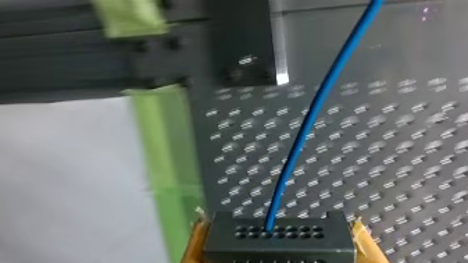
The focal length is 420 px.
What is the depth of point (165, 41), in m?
0.326
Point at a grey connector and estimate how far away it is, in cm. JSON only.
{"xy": [278, 241], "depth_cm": 12.4}
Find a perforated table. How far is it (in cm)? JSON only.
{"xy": [463, 173], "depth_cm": 31.1}
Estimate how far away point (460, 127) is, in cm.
29.8
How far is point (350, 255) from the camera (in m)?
0.120
